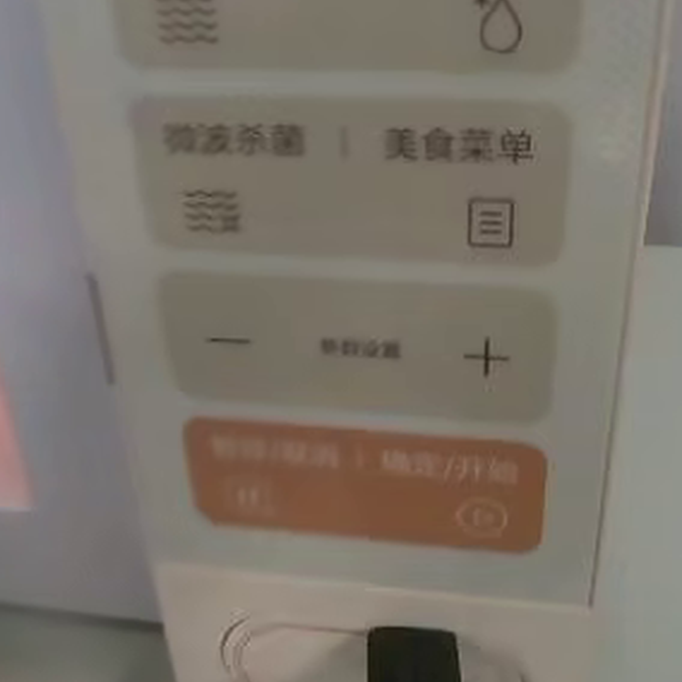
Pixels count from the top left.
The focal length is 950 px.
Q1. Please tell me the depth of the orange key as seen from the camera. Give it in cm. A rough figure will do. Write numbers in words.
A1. Fifteen centimetres

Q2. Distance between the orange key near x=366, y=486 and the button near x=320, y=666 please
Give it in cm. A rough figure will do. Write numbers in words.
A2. Five centimetres

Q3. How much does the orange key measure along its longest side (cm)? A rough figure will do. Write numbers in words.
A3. Six centimetres

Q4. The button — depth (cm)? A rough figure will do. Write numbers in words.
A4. Eighteen centimetres

